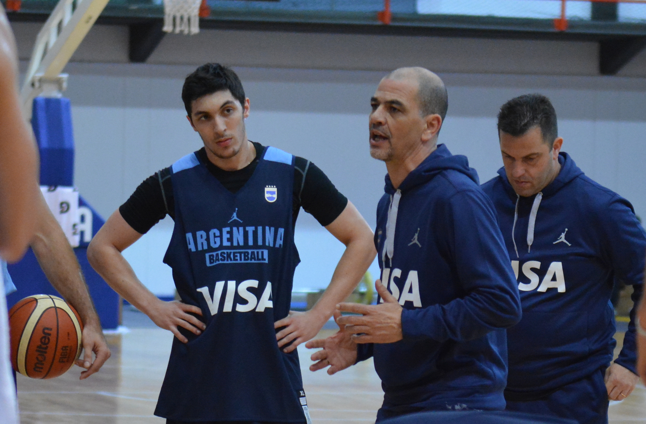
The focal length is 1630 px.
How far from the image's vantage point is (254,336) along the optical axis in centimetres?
585

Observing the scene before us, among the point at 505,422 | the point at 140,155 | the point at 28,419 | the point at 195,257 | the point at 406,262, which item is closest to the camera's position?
the point at 505,422

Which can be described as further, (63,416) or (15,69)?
(63,416)

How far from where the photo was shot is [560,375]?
6305 millimetres

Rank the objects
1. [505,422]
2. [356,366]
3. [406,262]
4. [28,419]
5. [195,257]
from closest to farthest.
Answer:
[505,422] → [406,262] → [195,257] → [28,419] → [356,366]

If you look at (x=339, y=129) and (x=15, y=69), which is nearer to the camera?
(x=15, y=69)

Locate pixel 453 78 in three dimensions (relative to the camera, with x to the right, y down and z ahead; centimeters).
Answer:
(230, -236, 2875)

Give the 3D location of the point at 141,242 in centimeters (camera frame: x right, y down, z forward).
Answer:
(-303, 50, 2720)

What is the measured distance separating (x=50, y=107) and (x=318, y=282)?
9953mm

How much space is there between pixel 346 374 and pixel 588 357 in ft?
35.4

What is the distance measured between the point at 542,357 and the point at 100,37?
68.8 ft

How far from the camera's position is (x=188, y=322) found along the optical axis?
231 inches

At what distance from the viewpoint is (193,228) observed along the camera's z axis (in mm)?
5969

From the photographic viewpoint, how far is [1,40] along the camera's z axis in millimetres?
2387

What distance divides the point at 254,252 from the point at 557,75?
23.7 meters

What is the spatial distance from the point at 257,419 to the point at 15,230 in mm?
3233

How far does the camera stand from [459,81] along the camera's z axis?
28781 millimetres

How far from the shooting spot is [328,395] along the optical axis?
14344 mm

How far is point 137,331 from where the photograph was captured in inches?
888

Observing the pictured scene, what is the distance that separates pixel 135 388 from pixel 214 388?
340 inches

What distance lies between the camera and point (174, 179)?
6.15 meters

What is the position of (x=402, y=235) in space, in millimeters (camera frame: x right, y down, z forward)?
(247, 74, 5074)

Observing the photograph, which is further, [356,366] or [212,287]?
[356,366]
